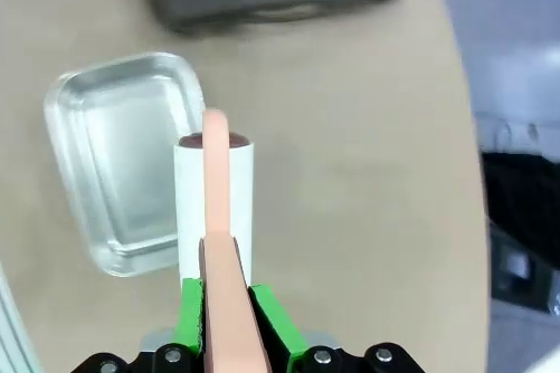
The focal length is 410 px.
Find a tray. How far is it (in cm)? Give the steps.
Location: (117, 115)
Endpoints: (112, 63), (165, 266)
Apparent size = √((165 − 112)² + (266 − 63)²) = 210 px
True size ≈ 18.8 cm
Distance from the camera = focal length × true size / apparent size = 410 × 18.8 / 210 = 36.7 cm
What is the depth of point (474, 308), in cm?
50.3
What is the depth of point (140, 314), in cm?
41.3
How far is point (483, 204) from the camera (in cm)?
48.2
